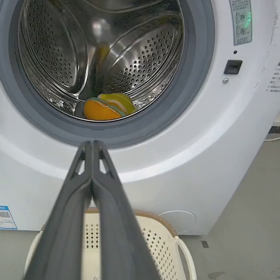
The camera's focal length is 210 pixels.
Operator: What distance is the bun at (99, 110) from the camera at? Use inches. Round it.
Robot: 22 in.
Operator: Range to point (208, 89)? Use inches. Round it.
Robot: 15 in.
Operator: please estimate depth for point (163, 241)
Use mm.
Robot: 489 mm.
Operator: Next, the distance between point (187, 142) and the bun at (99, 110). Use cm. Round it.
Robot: 26 cm.
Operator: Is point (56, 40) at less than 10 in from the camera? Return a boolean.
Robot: False
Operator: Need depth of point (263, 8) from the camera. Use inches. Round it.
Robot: 12 in.
